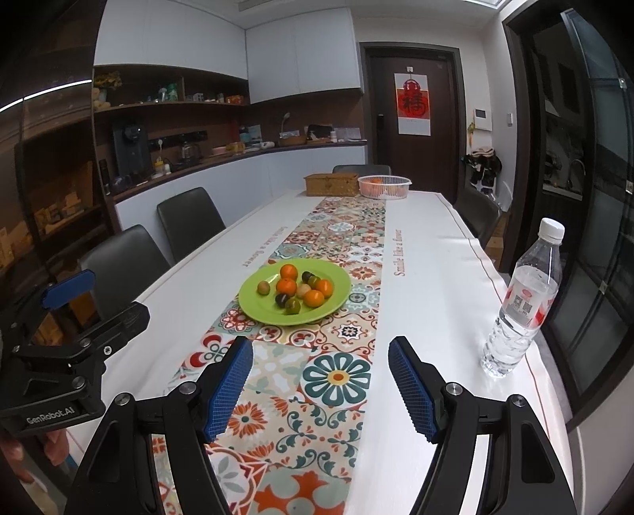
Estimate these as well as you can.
Query: Which of the spot at <140, 137> and the spot at <360, 416> is at the greater distance from the camera?
Result: The spot at <140, 137>
Query: I'd like to know the distance between the spot at <140, 137> and the spot at <238, 127>.
Result: 1.336 metres
Query: Which of the spot at <414, 198> or the spot at <427, 233> is the shorter distance from the camera?
Result: The spot at <427, 233>
Query: Estimate the distance between the camera and the spot at <309, 367>.
Result: 0.329 metres
Query: Of the spot at <161, 452> and the spot at <238, 127>, which is a longer way from the camera?
Result: The spot at <238, 127>
